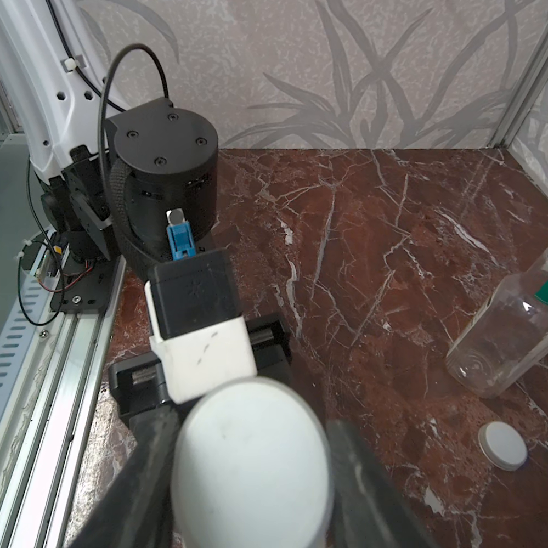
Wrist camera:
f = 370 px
Measured from the fingertips, the cap at <249, 450> is 10 millimetres away.
